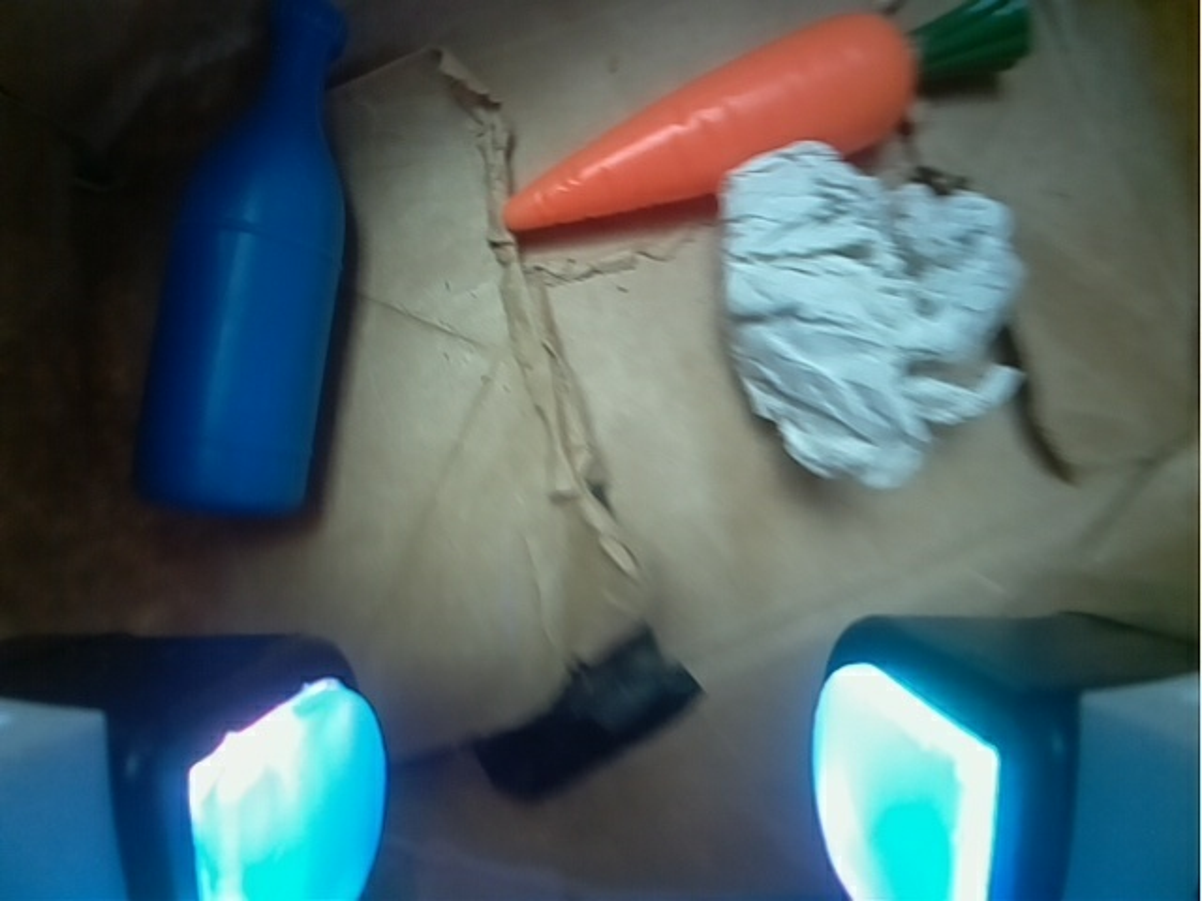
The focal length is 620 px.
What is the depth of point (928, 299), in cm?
11.4
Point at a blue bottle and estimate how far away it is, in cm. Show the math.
Position in the image: (231, 398)
Opposite edges: (173, 242), (340, 267)
Size in pixels = sqrt((340 - 173)**2 + (267 - 242)**2) = 169 px
Physical size ~ 3.3 cm
Distance = focal length * physical size / size in pixels = 620 * 3.3 / 169 = 12.1 cm
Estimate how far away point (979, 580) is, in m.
0.138
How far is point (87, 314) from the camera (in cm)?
13.2
